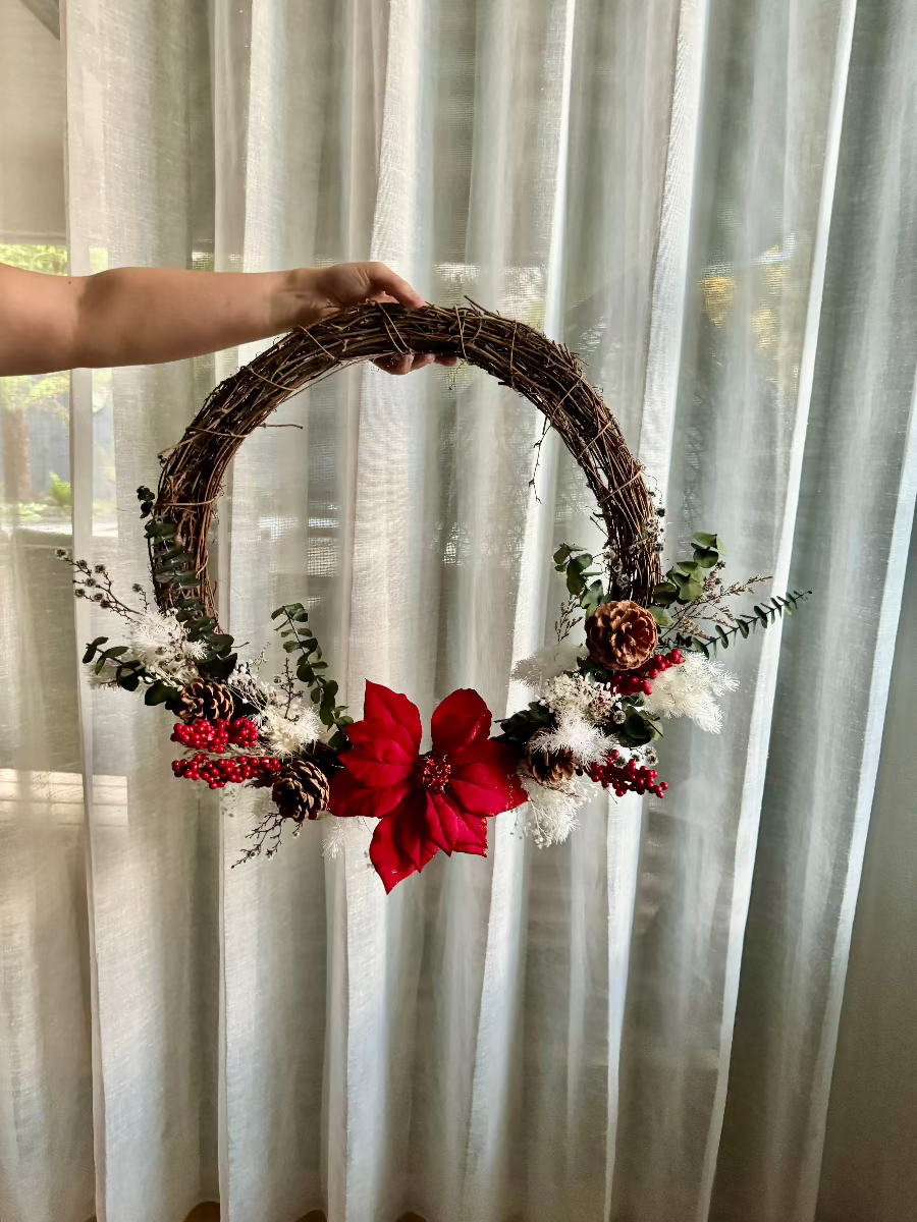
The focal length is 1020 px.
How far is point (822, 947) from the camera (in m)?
0.987
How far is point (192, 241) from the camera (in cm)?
96.0
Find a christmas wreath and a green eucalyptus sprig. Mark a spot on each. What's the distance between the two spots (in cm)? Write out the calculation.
Christmas wreath: at (384, 743), depth ≈ 78.5 cm
Green eucalyptus sprig: at (312, 668), depth ≈ 82.5 cm
Offset across the image ≈ 8.3 cm
Depth offset = 82.5 − 78.5 = 4.0 cm
Distance = √(offset across the image² + depth offset²) = √(8.3² + 4.0²) = 9.2 cm
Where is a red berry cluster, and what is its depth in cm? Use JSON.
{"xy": [226, 769], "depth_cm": 76.5}
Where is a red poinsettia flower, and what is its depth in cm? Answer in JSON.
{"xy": [423, 780], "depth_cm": 78.5}
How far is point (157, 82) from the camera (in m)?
0.902
